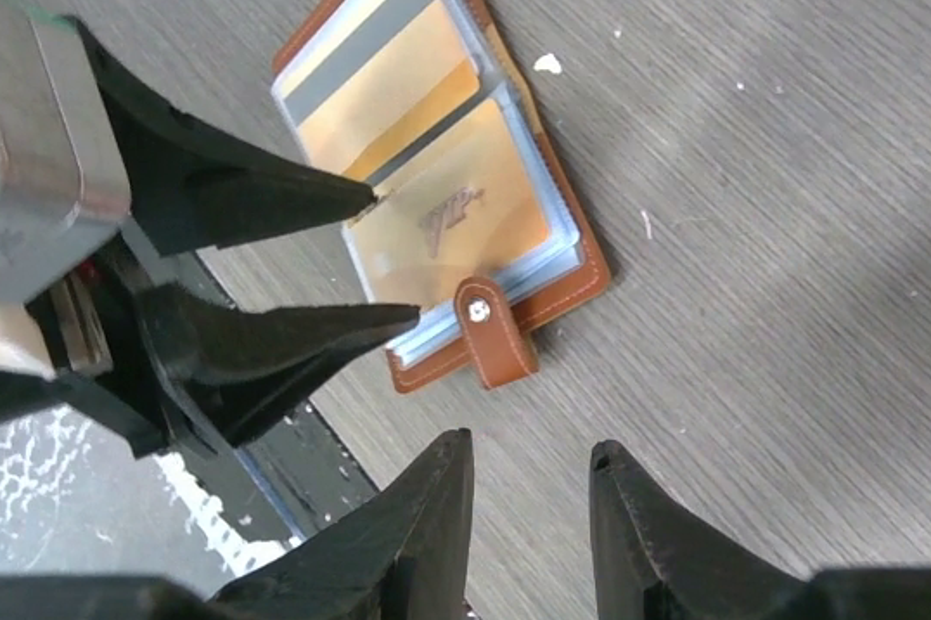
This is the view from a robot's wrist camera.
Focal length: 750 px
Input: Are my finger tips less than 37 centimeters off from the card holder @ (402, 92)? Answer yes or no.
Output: Yes.
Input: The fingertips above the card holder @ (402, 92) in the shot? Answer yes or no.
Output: No.
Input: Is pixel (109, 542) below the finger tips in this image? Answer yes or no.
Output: Yes.
